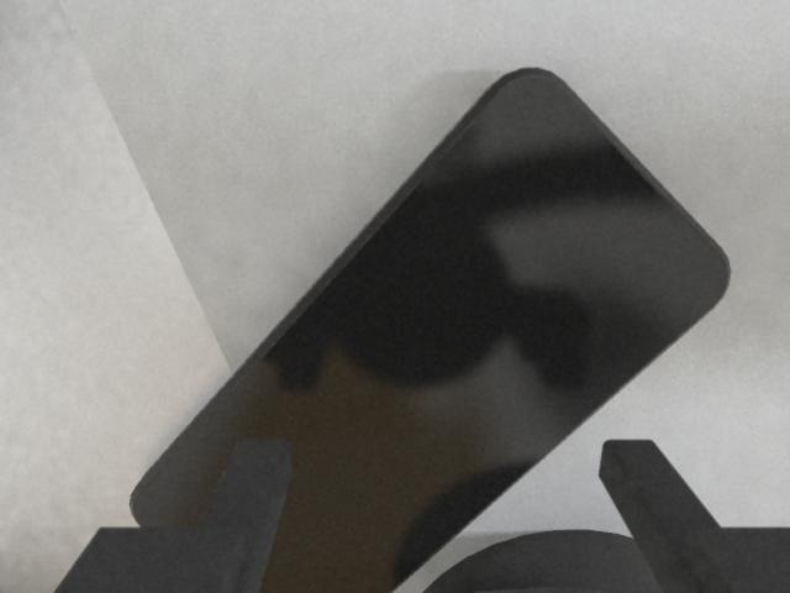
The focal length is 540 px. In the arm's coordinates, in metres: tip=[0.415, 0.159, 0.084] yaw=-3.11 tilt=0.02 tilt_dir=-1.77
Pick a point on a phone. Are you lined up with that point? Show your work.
Phone: at (453, 341)
Where the gripper would land: (437, 410)
Gap right in the picture ~ 0.004 m
Gap up in the picture ~ 0.017 m
Picture right, in the arm's axes = (cos(yaw), sin(yaw)) = (cos(-3.11), sin(-3.11)) = (-1.000, -0.032)
Picture up, in the arm's axes = (-sin(yaw), cos(yaw)) = (0.032, -1.000)
Move = gap right * picture right + gap up * picture up = 0.004 * (-1.000, -0.032) + 0.017 * (0.032, -1.000) = (-0.003, -0.017) m
Target = tip + move = (0.415, 0.159) + (-0.003, -0.017) = (0.412, 0.142) m
Length of the move = sqrt((-0.003)**2 + (-0.017)**2) = 0.017 m
Lined up (within 0.02 m)? 0.017 < 0.02, so yes
